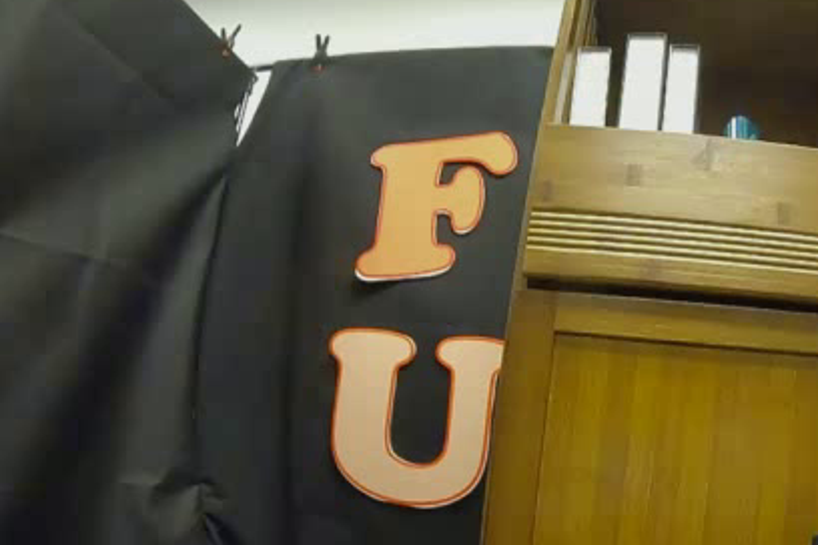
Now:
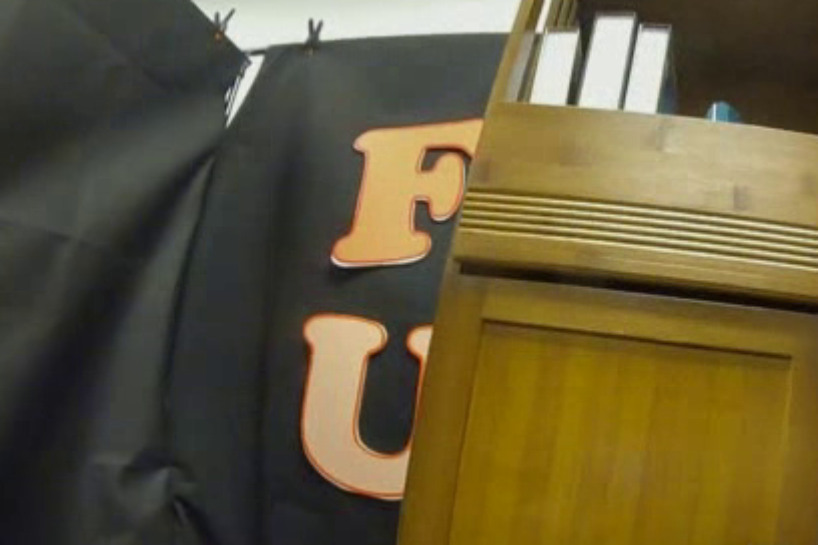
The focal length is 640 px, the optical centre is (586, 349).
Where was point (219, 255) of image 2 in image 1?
[240, 271]
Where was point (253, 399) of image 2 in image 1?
[279, 414]
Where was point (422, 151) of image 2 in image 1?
[439, 165]
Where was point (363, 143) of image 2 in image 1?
[380, 158]
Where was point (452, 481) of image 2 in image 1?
[533, 483]
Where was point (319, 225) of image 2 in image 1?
[340, 240]
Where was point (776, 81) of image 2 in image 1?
[787, 92]
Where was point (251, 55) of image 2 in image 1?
[259, 70]
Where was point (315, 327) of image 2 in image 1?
[342, 341]
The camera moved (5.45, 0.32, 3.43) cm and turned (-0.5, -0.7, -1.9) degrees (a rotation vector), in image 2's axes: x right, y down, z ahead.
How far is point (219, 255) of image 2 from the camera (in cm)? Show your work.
In image 1: (240, 271)
Lens distortion: too large to triangulate
Estimated depth ≈ 107.2 cm
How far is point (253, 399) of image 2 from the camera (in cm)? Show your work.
In image 1: (279, 414)
Lens distortion: too large to triangulate
Estimated depth ≈ 107.0 cm
